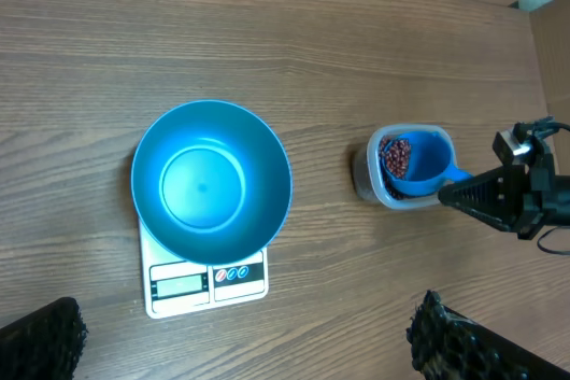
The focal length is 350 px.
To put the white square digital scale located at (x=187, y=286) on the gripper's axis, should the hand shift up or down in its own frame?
down
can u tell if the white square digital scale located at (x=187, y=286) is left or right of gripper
left
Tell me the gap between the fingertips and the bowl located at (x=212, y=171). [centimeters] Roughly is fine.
33 cm
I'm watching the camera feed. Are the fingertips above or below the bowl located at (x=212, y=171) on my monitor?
below
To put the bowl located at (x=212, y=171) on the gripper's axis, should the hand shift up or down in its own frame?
down
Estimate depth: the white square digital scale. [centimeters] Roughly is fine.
41 cm
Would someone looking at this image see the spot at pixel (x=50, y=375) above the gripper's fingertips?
no
